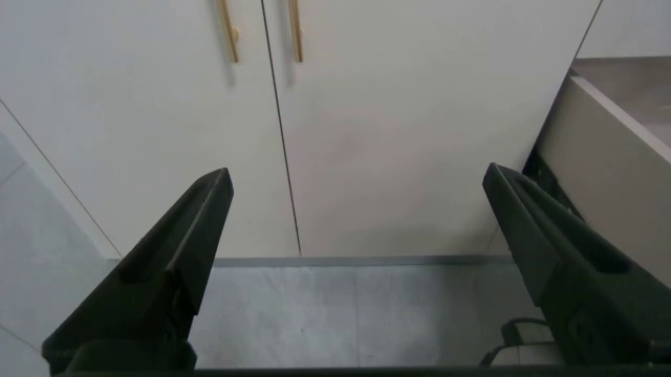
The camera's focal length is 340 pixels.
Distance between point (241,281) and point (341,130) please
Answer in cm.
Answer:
45.0 cm
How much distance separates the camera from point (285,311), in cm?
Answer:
72.2 cm
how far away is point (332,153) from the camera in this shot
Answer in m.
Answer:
0.530 m
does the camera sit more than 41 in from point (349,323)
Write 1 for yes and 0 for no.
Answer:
0
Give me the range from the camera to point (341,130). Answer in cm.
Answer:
49.9 cm
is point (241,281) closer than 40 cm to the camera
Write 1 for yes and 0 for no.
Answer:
0
